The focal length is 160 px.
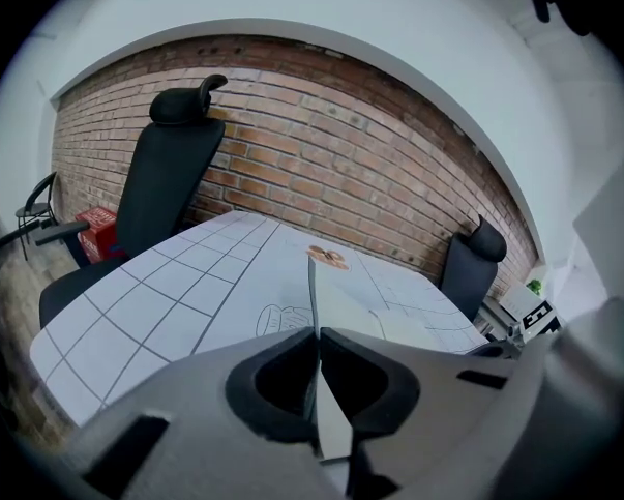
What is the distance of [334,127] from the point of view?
47.4cm

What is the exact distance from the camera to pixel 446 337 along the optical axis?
25.8cm

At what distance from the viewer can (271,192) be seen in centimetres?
56.0

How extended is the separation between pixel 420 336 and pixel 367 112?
710mm

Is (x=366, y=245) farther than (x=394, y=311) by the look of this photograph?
Yes

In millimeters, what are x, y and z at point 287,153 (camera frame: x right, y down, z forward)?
(-91, -348, 508)

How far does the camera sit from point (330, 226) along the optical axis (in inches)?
24.31

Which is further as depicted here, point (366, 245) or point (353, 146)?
point (366, 245)

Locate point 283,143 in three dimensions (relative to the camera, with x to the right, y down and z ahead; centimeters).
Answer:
(-10.5, -38.3, 49.3)

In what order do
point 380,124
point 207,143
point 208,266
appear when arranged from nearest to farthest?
1. point 208,266
2. point 207,143
3. point 380,124

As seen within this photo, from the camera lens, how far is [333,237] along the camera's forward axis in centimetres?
63.7

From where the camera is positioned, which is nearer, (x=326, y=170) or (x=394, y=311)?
(x=394, y=311)

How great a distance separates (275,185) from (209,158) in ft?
0.912

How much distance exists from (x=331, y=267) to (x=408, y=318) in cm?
21.6

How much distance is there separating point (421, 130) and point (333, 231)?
56.9 cm

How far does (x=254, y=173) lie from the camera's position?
0.530 metres

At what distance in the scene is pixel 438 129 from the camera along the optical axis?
45.2 centimetres

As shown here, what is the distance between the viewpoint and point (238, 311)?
183 millimetres

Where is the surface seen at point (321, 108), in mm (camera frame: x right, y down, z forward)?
(30, -508, 444)

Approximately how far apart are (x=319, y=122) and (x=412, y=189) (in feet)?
1.489

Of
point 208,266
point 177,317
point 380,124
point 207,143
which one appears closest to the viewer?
point 177,317

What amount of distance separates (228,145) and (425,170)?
0.796 m

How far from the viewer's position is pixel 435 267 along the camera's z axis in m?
0.711
